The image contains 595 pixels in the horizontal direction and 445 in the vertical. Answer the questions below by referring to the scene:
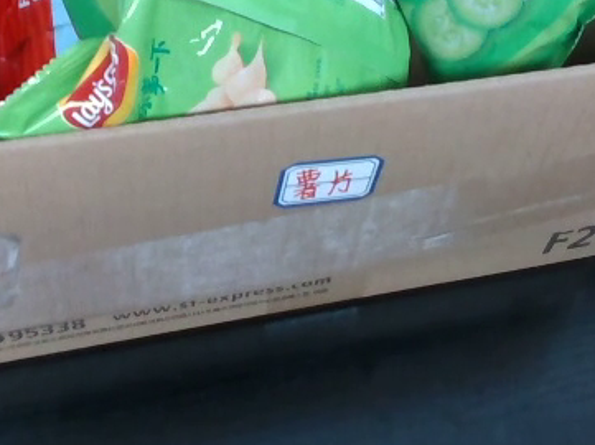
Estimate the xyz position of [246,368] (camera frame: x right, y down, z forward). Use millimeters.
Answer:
(-23, 66, 450)

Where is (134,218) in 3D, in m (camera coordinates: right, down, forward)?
(-0.058, -0.002, 0.354)

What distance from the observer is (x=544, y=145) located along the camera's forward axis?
0.388 metres

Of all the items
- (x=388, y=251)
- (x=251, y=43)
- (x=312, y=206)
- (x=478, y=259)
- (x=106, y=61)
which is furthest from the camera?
(x=478, y=259)

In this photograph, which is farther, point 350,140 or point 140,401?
point 140,401

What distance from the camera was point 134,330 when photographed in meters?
0.437

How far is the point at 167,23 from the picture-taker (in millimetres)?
326

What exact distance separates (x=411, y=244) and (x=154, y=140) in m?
0.149

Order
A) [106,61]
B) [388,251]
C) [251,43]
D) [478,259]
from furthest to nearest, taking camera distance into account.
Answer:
[478,259] > [388,251] > [251,43] > [106,61]

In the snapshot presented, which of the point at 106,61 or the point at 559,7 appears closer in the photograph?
the point at 106,61

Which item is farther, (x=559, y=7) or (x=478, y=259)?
(x=478, y=259)

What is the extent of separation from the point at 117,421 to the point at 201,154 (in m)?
0.151

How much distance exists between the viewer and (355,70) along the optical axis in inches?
14.68

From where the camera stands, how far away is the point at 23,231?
343 mm

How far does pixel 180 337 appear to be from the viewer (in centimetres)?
45.5

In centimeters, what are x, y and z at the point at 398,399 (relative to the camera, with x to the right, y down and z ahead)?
(4.5, 8.0, 44.9)

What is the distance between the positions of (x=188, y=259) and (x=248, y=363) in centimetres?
8.1

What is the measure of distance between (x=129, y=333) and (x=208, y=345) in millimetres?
37

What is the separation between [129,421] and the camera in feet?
1.411

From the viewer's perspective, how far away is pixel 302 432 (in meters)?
0.435

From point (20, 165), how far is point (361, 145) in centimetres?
11.7

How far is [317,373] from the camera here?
0.452 m

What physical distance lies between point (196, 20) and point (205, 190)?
0.194ft
